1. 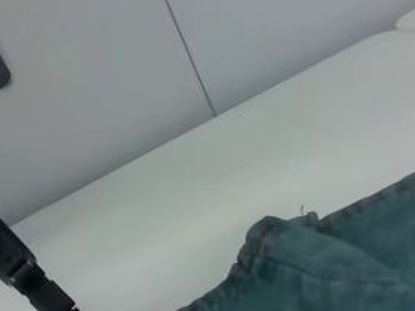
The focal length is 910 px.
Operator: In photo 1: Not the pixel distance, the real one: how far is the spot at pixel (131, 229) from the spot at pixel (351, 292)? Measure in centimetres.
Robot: 28.7 centimeters.
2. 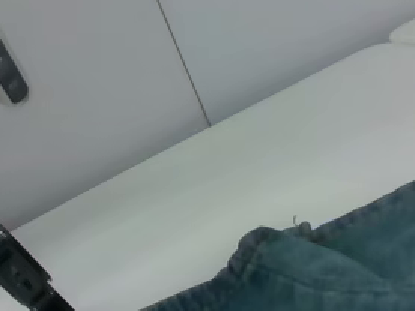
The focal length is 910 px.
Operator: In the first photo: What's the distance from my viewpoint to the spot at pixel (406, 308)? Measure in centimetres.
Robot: 45.4 centimeters.
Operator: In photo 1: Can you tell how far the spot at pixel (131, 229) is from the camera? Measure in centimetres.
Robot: 73.9 centimeters.
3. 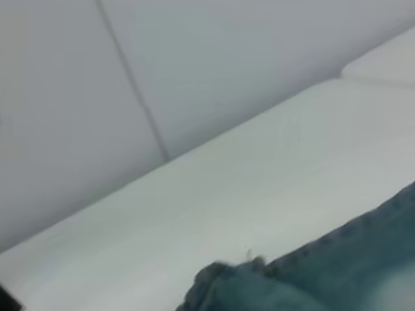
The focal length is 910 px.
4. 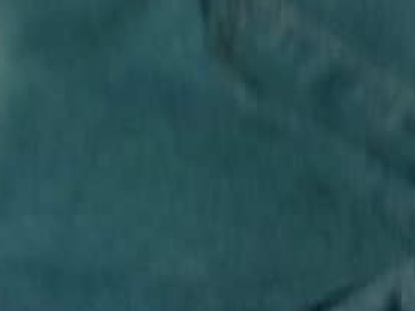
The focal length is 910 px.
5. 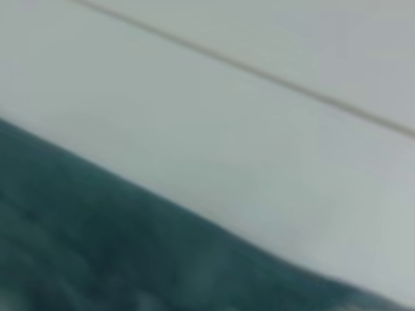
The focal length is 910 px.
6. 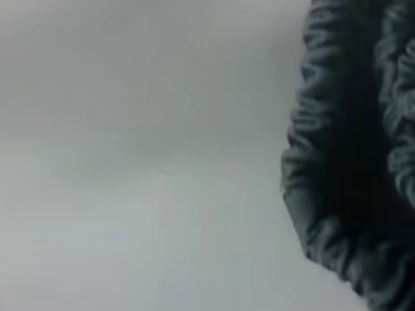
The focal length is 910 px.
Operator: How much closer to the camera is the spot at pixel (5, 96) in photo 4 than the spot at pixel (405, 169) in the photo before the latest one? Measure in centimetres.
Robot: 5.6 centimeters.
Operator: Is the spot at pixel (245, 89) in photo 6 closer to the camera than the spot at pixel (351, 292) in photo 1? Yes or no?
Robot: Yes.
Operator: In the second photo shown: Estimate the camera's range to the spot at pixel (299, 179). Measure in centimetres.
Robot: 70.8 centimeters.
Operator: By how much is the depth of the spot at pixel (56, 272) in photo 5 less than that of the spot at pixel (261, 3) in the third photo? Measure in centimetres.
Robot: 54.9 centimeters.
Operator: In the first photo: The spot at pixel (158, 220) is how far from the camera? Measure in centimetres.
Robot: 73.4 centimeters.
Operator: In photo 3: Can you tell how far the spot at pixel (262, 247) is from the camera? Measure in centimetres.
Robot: 65.8 centimeters.
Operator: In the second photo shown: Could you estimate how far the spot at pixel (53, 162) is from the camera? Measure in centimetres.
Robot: 87.5 centimeters.
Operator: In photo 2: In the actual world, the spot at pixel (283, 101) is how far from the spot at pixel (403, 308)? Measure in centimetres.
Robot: 46.5 centimeters.
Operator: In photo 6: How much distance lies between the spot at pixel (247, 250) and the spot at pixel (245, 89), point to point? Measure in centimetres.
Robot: 6.1 centimeters.
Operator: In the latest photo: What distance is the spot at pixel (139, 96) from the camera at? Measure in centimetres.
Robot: 34.9 centimeters.
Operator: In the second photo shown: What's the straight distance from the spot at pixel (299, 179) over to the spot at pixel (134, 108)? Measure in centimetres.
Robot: 24.1 centimeters.
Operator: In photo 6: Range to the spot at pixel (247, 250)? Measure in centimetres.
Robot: 31.2 centimeters.
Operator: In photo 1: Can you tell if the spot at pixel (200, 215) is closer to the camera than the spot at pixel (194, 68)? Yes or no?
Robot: Yes.
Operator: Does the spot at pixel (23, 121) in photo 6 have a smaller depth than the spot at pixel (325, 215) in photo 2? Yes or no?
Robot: Yes.
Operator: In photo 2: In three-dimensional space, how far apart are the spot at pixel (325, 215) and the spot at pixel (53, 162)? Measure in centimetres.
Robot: 33.4 centimeters.
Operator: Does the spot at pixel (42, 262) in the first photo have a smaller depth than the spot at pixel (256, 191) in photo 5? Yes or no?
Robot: No.
